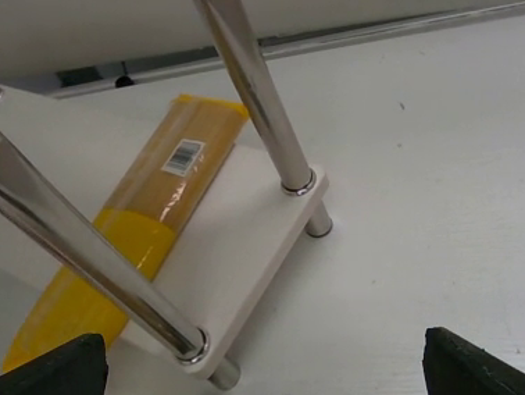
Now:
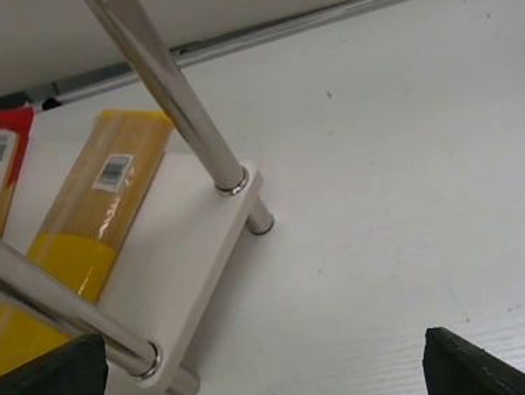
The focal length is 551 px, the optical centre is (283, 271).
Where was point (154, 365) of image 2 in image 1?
[201, 352]
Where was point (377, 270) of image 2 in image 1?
[430, 288]
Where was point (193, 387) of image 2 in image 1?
[233, 378]
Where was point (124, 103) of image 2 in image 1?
[200, 90]
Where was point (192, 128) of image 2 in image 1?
[268, 125]
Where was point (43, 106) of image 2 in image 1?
[117, 83]
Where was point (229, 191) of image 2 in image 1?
[295, 191]
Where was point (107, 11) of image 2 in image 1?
[209, 4]
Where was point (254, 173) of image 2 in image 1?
[322, 176]
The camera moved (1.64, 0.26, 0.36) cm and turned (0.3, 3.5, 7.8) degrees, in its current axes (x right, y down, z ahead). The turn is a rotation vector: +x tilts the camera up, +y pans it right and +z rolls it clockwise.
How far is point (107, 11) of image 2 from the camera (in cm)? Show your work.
Same point in image 1: (209, 4)
Lens distortion: small
Without the rotation = (209, 4) rotated by (-0.3, -3.5, -7.8) degrees = (139, 19)
Shift in x = 139 - 107 = 32 px
Pixels from centre = 139 - 283 = -144 px
Depth = (focal length × move right - pixels from centre × move ahead) / shift = (551 × 1.64 - (-144) × 0.36) / 32 = (903.64 - (-51.84)) / 32 = 955.48 / 32 = 29.9 cm
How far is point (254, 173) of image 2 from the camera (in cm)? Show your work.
Same point in image 1: (322, 176)
Lens distortion: small
Without the rotation = (322, 176) rotated by (-0.3, -3.5, -7.8) degrees = (275, 177)
Shift in x = 275 - 254 = 21 px
Pixels from centre = 275 - 283 = -8 px
Depth = (focal length × move right - pixels from centre × move ahead) / shift = (551 × 1.64 - (-8) × 0.36) / 21 = (903.64 - (-2.88)) / 21 = 906.52 / 21 = 43.2 cm
